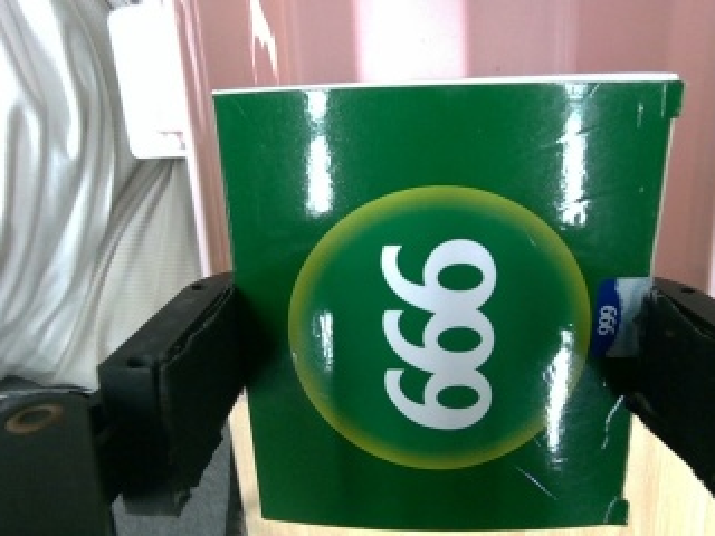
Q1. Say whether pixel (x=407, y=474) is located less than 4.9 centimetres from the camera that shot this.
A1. No.

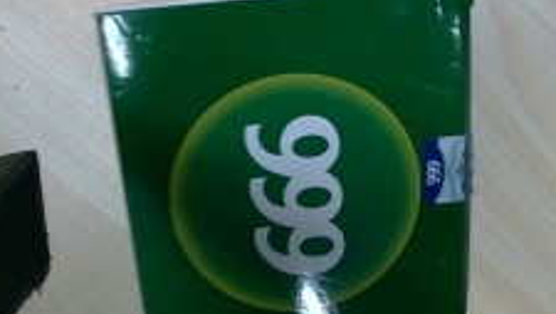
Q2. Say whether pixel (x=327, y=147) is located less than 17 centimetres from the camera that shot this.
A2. Yes.

